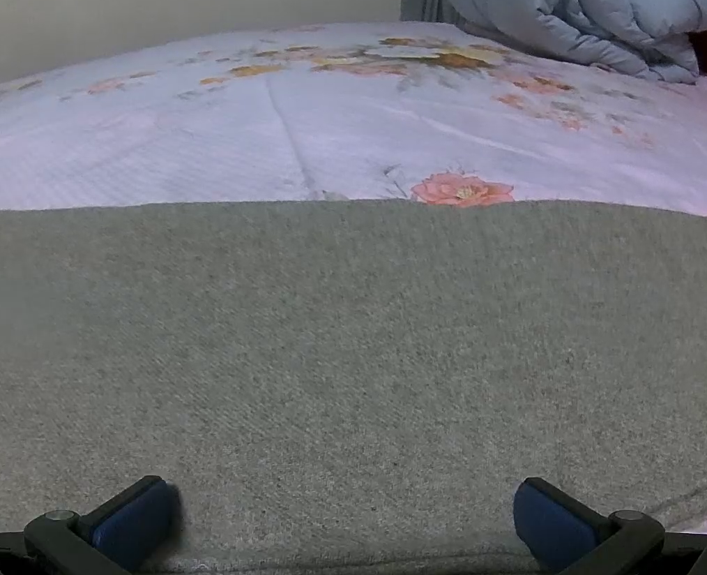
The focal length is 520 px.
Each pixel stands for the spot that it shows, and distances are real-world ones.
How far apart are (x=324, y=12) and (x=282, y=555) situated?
1.81 meters

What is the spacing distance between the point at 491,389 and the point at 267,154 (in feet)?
0.85

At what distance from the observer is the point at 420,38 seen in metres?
0.95

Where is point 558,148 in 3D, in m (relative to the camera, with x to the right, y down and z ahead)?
(0.165, -0.116, 0.392)

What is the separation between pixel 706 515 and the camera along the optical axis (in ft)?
0.41

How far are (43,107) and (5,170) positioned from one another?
0.941 feet

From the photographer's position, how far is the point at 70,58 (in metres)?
1.45

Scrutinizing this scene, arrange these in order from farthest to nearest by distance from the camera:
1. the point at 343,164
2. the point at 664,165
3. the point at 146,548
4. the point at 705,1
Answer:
the point at 705,1, the point at 664,165, the point at 343,164, the point at 146,548

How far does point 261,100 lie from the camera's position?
1.614 ft

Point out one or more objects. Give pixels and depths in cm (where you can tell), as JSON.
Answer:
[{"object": "pants", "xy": [332, 367]}, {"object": "bed", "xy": [346, 109], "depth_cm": 45.5}]

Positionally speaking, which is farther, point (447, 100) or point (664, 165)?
point (447, 100)

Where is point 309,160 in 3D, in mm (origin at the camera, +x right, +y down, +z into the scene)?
(-29, -86, 346)

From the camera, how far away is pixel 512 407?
0.15 metres

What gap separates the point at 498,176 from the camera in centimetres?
32.3

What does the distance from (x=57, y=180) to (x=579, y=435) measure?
38.9 centimetres

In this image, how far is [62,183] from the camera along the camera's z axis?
13.64 inches

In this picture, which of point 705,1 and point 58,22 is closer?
point 705,1

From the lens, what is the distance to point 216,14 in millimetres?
1525
